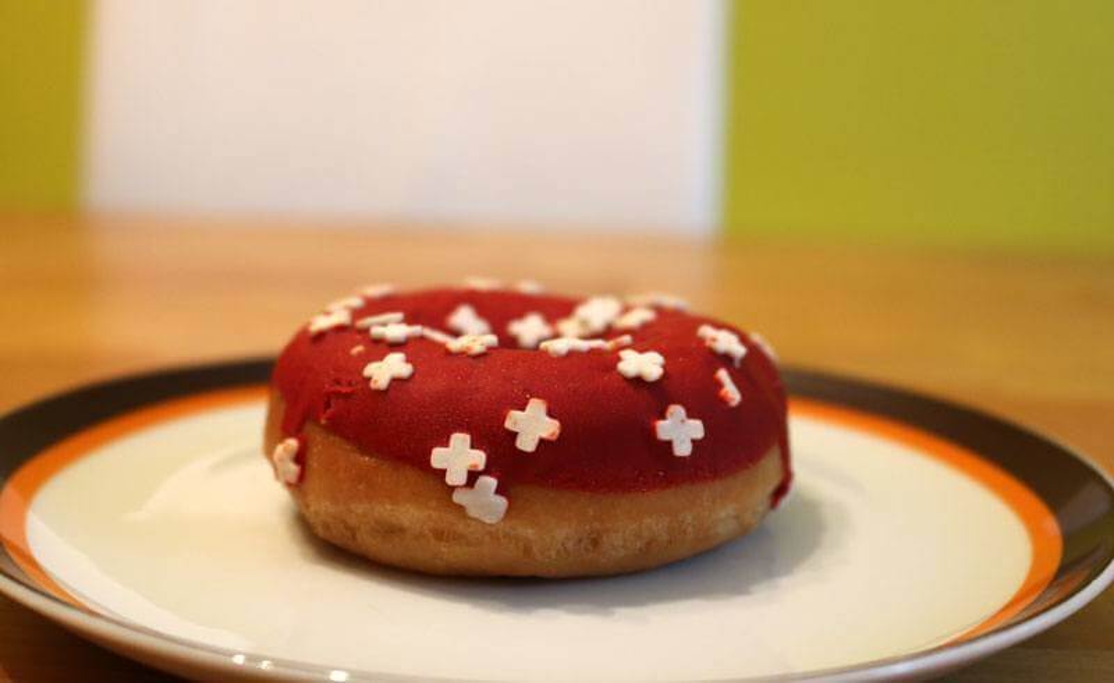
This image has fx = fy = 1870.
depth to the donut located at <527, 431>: 31 cm
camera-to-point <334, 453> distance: 32 cm
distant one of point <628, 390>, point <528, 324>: point <528, 324>
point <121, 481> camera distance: 35 cm
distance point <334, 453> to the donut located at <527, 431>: 4 cm
